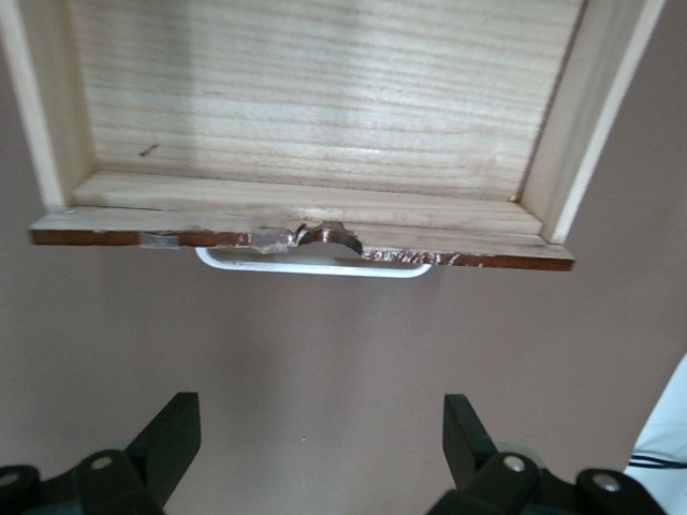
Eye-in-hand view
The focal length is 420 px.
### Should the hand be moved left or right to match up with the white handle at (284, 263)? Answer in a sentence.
The white handle at (284, 263) is positioned to the gripper's left.

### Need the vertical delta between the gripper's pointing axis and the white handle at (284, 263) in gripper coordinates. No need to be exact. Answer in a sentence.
Relative to where the jaws point in the wrist view, the white handle at (284, 263) is 5 cm up.

